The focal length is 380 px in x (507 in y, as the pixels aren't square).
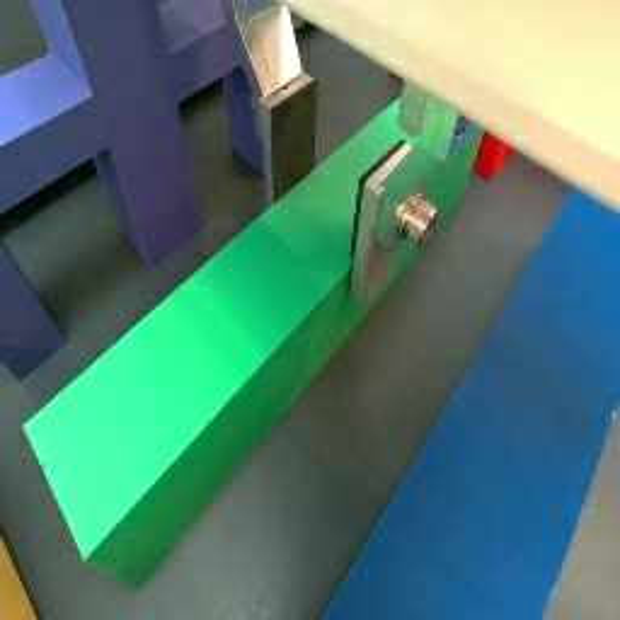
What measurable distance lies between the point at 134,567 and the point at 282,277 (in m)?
0.079

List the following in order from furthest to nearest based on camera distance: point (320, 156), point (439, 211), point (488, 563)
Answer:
point (320, 156), point (439, 211), point (488, 563)

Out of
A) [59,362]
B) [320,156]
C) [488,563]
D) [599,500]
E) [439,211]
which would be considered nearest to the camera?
[488,563]

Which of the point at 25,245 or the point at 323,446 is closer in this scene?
the point at 323,446

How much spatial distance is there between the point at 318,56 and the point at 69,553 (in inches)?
10.44

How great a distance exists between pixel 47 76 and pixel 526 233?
21.6 cm

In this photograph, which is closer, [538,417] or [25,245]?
[538,417]

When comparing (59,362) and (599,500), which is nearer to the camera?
(599,500)

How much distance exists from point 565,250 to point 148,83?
0.160 meters

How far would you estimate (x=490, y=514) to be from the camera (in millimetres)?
95

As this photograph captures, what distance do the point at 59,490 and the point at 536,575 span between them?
118 mm

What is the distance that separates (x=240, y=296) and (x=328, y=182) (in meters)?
0.054

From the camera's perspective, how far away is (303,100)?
133 millimetres

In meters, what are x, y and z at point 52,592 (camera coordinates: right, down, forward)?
(-0.079, 0.066, 0.118)

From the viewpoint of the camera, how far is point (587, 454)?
0.102m

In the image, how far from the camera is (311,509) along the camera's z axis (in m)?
0.130

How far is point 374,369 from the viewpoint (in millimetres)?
156

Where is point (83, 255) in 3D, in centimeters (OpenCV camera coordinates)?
(-10.7, -2.1, 18.3)

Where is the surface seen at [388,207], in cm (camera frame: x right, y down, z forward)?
(2.4, -2.2, 10.5)

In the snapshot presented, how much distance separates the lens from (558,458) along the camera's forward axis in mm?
101

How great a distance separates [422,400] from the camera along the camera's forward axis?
149mm

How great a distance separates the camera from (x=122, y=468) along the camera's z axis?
0.323 ft

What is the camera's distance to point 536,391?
0.363 ft
